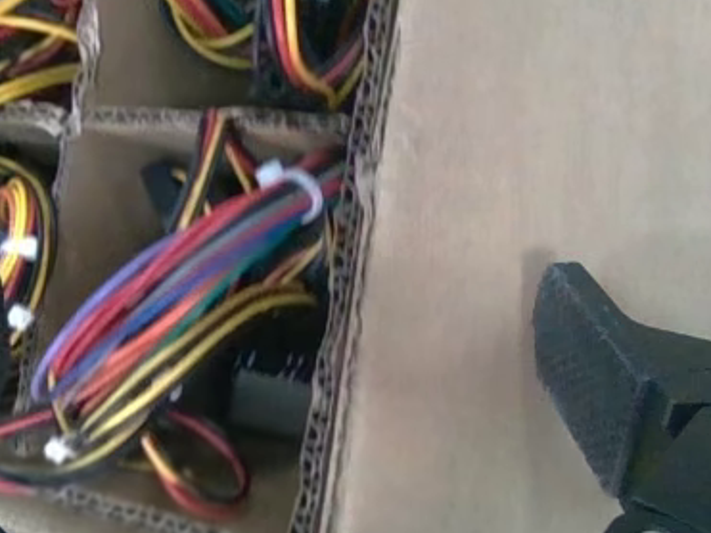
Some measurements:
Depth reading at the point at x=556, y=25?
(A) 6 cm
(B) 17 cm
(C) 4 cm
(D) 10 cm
(B)
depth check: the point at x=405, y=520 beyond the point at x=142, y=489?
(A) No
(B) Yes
(A)
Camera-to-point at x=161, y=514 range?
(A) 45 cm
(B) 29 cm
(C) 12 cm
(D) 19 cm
(D)
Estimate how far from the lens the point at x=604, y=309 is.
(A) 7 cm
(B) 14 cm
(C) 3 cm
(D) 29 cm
(B)
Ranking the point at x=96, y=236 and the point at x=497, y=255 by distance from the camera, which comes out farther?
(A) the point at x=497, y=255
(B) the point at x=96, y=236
(B)
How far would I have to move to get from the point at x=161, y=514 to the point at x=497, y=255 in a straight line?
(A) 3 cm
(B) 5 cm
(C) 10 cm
(C)
